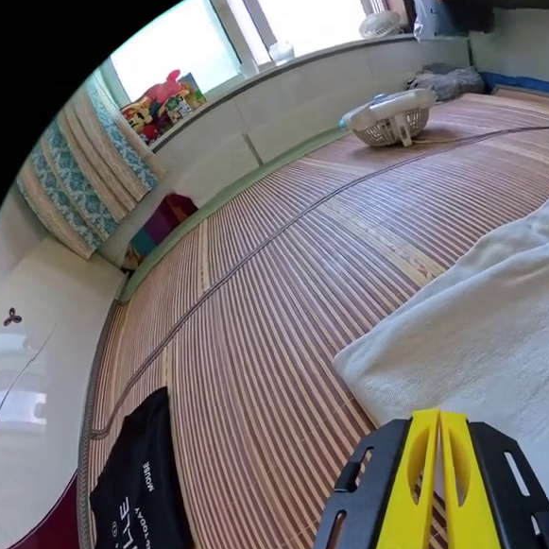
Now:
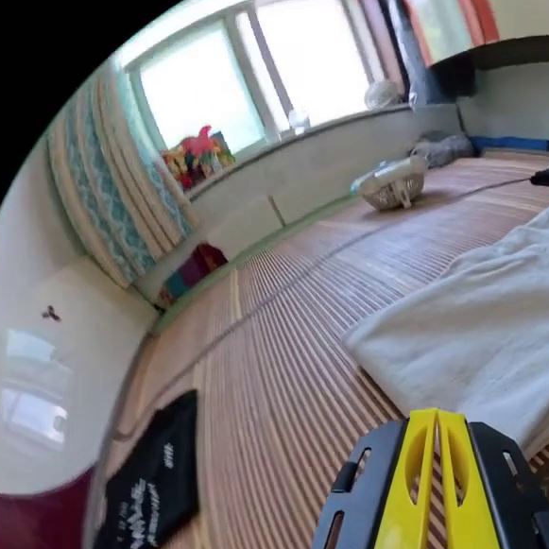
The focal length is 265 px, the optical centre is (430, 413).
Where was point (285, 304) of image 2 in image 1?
[259, 274]
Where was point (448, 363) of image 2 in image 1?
[477, 412]
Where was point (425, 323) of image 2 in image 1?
[447, 348]
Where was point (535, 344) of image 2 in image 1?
out of view
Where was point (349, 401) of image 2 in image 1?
[348, 437]
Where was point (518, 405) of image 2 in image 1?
out of view
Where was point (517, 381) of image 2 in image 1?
out of view
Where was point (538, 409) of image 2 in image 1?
out of view
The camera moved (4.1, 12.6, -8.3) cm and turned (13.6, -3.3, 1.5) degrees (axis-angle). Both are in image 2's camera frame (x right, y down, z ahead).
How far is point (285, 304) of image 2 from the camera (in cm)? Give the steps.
In image 1: (259, 274)
Lens distortion: too large to triangulate
Estimated depth: about 65.7 cm
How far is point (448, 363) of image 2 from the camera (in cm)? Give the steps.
In image 1: (477, 412)
Lens distortion: small
Corrected for the turn = (477, 412) rotated by (-13.6, 3.3, -1.5) degrees = (495, 475)
Disparity in y = 475 - 363 = 112 px
Pixels from centre = 475 - 413 = 62 px
Depth = (focal length * move down - pixels from centre * move ahead) / disparity = (265 * 12.6 - 62 * (-8.3)) / 112 = (3339 - (-514.6)) / 112 = 3853.6 / 112 = 34.4 cm
